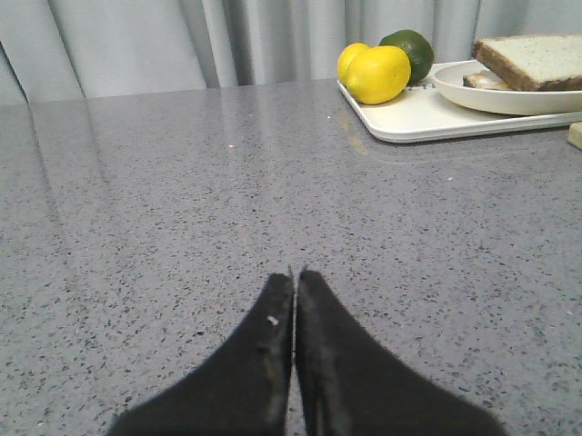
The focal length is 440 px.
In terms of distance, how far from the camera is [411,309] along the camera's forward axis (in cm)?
21.2

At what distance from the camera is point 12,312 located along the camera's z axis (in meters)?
0.242

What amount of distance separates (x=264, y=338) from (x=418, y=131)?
0.341 meters

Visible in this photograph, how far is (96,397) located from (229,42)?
0.586m

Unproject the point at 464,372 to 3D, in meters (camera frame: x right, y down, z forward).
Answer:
(0.068, 0.070, 0.178)

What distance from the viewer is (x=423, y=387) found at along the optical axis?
0.068 meters

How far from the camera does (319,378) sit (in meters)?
0.079

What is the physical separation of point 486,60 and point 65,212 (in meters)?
0.416

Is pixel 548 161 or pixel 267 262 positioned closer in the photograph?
pixel 267 262

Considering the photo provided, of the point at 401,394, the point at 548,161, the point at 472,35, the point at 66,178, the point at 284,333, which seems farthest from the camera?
the point at 472,35

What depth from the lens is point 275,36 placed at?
68.3cm

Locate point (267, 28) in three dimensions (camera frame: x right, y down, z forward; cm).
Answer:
(-3.6, -25.3, 67.0)

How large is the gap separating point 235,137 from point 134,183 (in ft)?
0.417

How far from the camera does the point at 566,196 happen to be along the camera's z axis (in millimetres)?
293

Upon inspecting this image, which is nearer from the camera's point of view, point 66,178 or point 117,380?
point 117,380

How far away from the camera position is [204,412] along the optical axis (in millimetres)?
61

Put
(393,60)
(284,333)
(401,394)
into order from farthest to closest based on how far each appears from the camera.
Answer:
(393,60)
(284,333)
(401,394)

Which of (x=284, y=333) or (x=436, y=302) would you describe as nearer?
(x=284, y=333)

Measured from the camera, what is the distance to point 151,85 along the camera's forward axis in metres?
0.689

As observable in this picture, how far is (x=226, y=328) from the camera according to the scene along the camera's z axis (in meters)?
0.213

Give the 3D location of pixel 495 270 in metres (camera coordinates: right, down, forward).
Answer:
(0.105, 0.037, 0.231)

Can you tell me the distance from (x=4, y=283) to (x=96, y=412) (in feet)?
0.439

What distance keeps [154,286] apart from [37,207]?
17.4 cm
